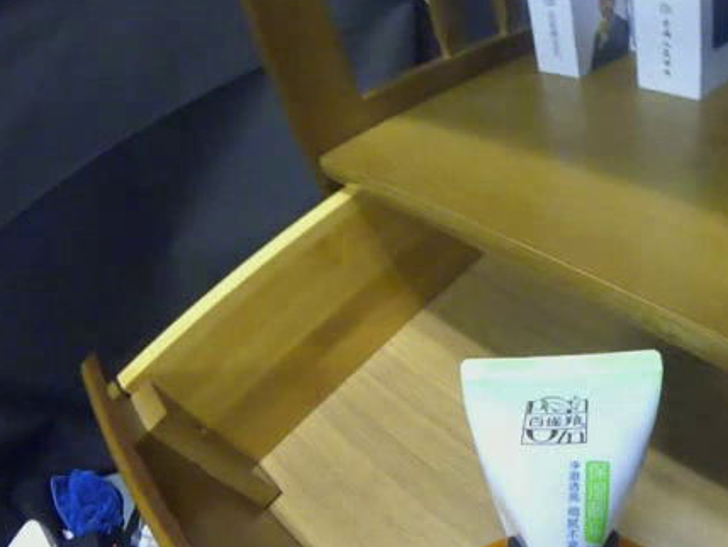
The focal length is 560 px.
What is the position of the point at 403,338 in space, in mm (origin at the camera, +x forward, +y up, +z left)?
(326, -44, -22)

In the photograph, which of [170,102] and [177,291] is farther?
[177,291]

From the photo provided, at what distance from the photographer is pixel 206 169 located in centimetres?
82.6

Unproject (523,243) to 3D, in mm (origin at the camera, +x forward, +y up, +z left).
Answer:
(180, 12, -52)

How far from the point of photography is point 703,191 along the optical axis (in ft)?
0.55

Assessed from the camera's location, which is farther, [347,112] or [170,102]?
[170,102]

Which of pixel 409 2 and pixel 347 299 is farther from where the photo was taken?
pixel 409 2

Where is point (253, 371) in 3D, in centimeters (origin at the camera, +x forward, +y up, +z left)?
(28.5, -5.5, 6.0)

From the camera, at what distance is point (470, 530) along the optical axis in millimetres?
224

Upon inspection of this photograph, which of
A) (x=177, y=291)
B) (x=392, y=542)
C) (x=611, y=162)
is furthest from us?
(x=177, y=291)

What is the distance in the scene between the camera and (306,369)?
304 millimetres

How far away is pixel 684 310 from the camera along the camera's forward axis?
0.13 metres

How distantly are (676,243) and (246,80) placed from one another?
773 mm

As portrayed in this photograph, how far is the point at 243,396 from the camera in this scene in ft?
0.94

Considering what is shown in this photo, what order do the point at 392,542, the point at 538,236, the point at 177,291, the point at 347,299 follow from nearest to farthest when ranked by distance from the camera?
the point at 538,236 < the point at 392,542 < the point at 347,299 < the point at 177,291

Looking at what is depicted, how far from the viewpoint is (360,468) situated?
0.27 meters

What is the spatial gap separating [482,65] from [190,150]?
59.9 cm

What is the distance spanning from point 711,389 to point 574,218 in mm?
130

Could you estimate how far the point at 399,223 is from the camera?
30.2cm

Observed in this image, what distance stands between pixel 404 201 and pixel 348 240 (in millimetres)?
65

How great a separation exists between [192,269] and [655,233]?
2.643ft

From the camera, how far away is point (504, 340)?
0.30m

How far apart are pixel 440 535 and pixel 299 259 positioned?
16.4cm
